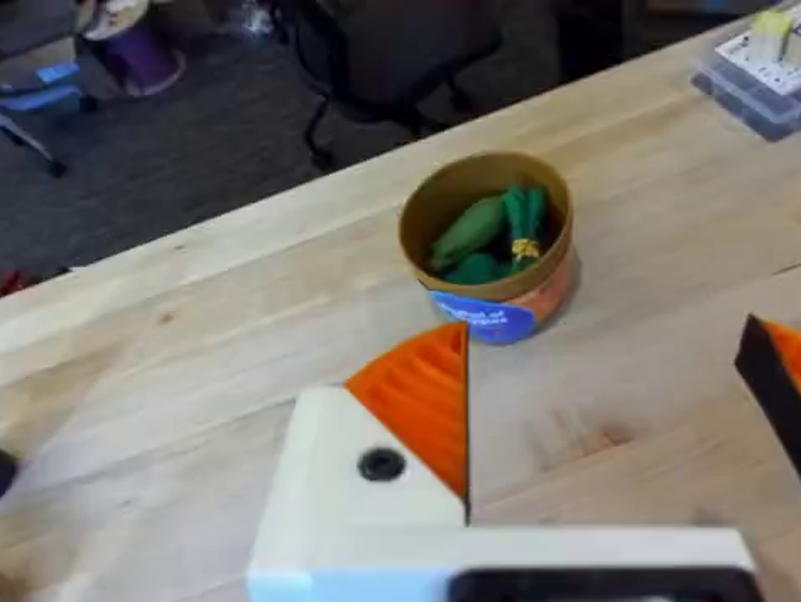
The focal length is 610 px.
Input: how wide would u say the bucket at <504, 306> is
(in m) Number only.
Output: 0.14
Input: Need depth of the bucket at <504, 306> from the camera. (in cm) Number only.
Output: 48
